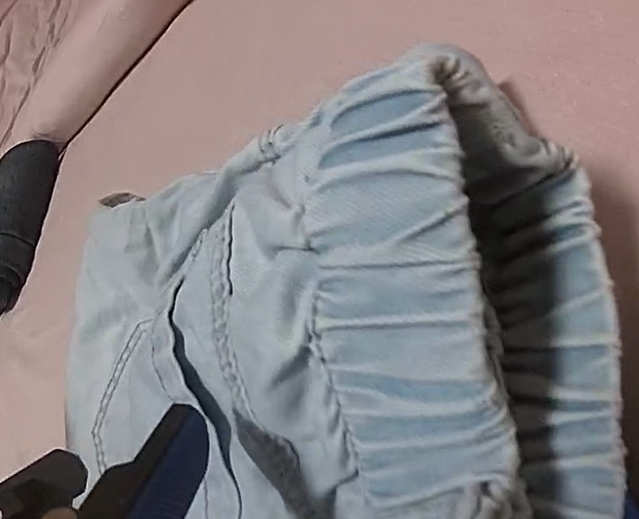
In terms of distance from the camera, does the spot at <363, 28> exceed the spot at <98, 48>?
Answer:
No.
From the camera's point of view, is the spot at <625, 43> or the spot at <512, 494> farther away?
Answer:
The spot at <625, 43>.
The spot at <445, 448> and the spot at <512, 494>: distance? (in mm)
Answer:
12 millimetres.
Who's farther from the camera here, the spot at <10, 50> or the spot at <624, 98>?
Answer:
The spot at <10, 50>.
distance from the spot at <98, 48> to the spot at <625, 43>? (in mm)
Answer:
545 millimetres.
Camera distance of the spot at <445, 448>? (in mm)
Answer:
73 millimetres.
